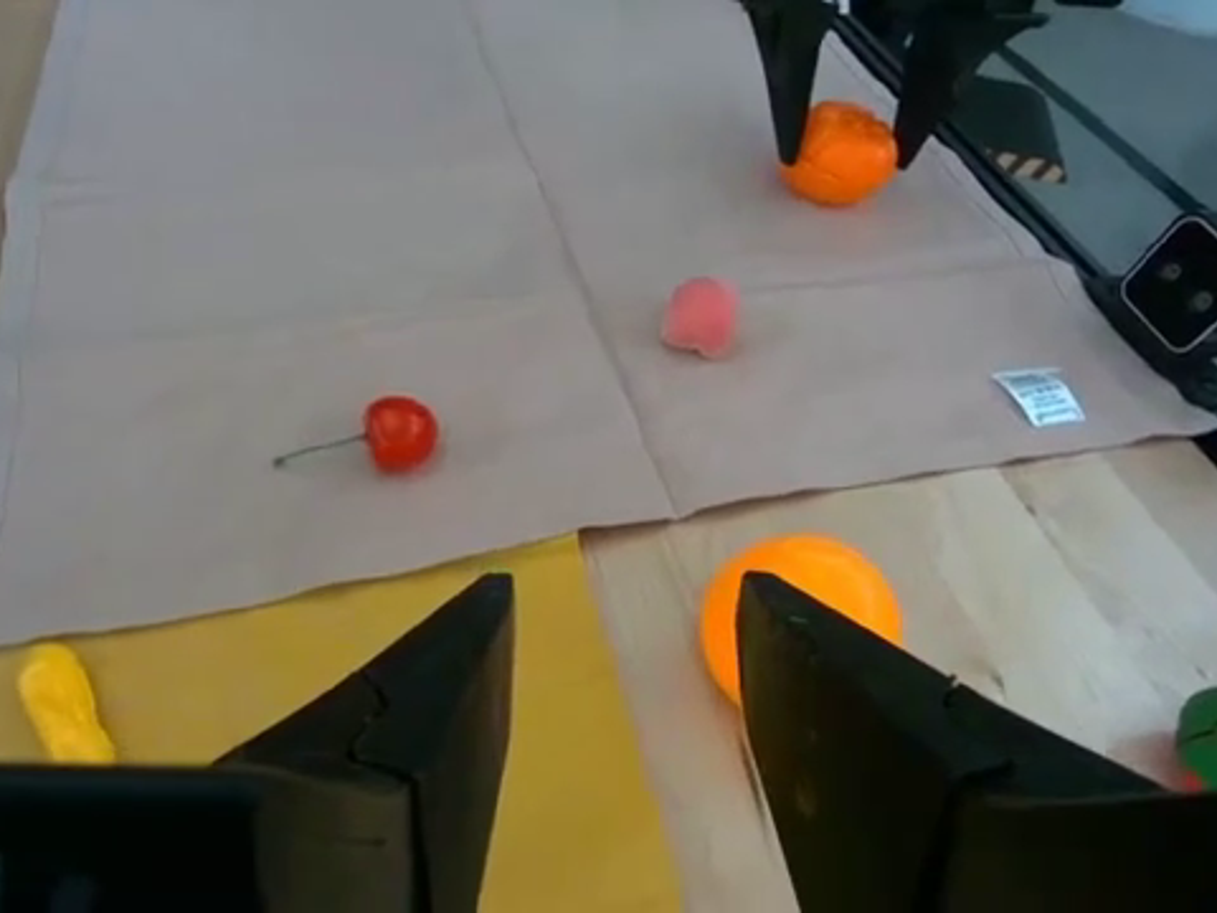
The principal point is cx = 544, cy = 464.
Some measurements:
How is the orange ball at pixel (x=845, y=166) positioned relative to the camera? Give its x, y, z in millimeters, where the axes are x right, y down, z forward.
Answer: (139, -138, 376)
